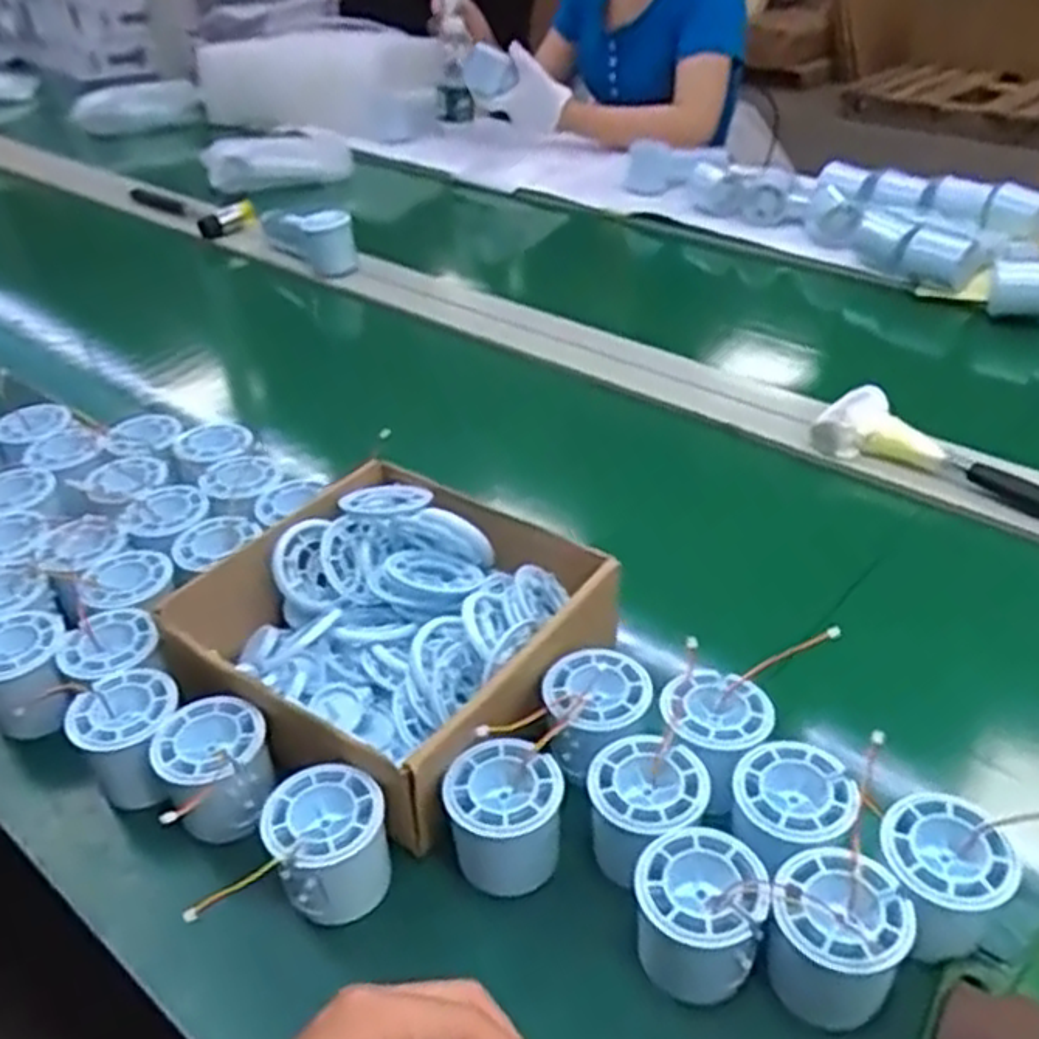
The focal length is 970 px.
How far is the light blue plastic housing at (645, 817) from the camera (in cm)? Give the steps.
Opposite edges: (628, 736), (628, 889)
Real size ≈ 7.4 cm
Size in pixels = 889 - 736 = 153 px
Distance from the camera = focal length · real size / size in pixels = 970 · 7.4 / 153 = 46.9 cm
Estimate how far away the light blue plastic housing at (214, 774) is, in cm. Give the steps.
Opposite edges: (213, 696), (213, 844)
Real size ≈ 7.6 cm
Size in pixels = 844 - 696 = 148 px
Distance from the camera = focal length · real size / size in pixels = 970 · 7.6 / 148 = 49.8 cm
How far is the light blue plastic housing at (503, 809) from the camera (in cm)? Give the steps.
Opposite edges: (502, 738), (503, 898)
Real size ≈ 7.7 cm
Size in pixels = √((503 - 502)² + (898 - 738)²) = 160 px
Distance from the camera = focal length · real size / size in pixels = 970 · 7.7 / 160 = 46.7 cm
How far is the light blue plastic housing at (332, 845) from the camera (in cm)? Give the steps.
Opposite edges: (329, 763), (328, 927)
Real size ≈ 7.8 cm
Size in pixels = √((329 - 328)² + (927 - 763)²) = 164 px
Distance from the camera = focal length · real size / size in pixels = 970 · 7.8 / 164 = 46.1 cm
